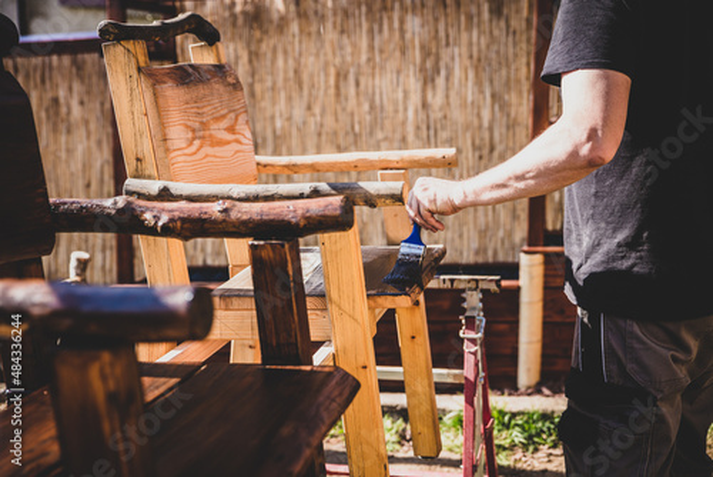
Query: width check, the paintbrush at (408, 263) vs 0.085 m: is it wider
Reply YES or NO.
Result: NO
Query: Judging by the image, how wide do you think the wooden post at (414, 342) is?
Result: I'd say 0.08 m.
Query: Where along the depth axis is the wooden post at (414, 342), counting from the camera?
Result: Looks like 2.21 m.
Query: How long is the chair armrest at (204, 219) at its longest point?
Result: I make the chair armrest at (204, 219) about 0.50 m.
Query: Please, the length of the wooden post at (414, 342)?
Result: 0.74 m, roughly.
